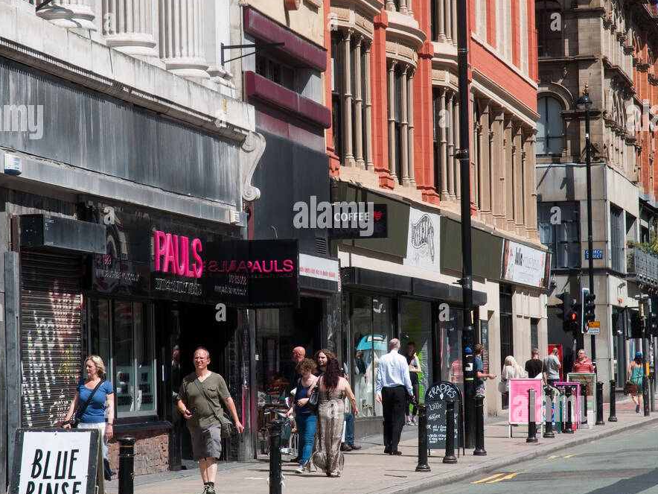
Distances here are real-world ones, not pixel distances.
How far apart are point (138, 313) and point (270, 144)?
514 cm

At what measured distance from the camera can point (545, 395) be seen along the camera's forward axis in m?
29.9

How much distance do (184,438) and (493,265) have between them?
1920 centimetres

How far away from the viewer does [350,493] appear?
17411 mm

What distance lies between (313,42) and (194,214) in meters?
6.91

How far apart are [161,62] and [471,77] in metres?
17.0

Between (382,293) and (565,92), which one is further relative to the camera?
(565,92)

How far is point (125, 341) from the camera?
20.6 metres

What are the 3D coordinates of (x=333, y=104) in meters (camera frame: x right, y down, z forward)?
(0.09, -2.98, 29.43)

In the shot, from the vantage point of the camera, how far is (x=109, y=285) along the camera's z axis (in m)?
19.1

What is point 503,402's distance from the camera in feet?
142

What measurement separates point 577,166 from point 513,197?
14.8 metres

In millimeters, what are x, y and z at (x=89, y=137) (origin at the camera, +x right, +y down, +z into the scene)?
(-3225, -1475, 18921)

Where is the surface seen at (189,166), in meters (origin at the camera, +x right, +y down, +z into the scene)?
(-2.21, -1.27, 22.23)

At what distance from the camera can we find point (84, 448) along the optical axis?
36.9 ft

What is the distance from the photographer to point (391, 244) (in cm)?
3129

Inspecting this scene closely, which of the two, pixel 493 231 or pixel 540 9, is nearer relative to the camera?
pixel 493 231

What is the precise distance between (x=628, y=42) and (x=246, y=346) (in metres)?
47.5

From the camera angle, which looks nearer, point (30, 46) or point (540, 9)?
point (30, 46)

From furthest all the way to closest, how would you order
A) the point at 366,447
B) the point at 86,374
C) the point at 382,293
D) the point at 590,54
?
the point at 590,54 > the point at 382,293 > the point at 366,447 > the point at 86,374

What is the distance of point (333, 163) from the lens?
28396mm

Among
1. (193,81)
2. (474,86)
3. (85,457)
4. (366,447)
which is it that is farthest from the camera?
(474,86)

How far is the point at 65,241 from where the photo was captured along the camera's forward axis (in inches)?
694
